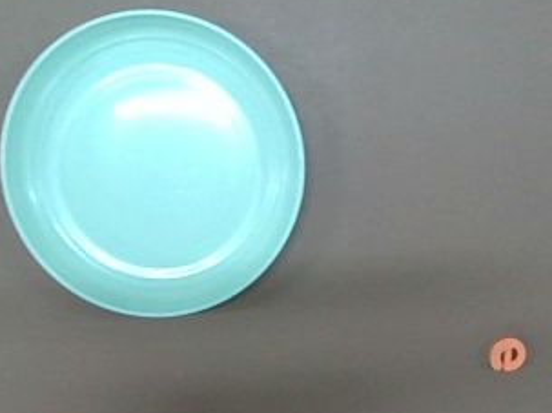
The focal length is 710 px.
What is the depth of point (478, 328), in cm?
50.9
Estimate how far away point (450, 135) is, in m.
0.480
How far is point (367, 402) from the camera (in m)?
0.520
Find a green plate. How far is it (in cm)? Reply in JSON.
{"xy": [153, 153], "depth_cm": 47.6}
